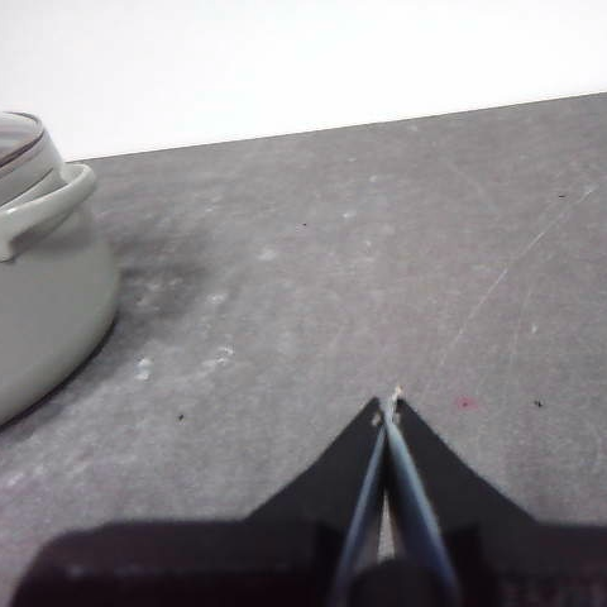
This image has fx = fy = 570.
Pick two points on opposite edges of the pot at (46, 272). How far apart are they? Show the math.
Actual size ≈ 16.2 cm
Edge pixels: (45, 129), (45, 393)
Size in the image = 393 - 129 = 264 px
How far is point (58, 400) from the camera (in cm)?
34.9
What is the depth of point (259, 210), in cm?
55.3
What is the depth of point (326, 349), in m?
0.353
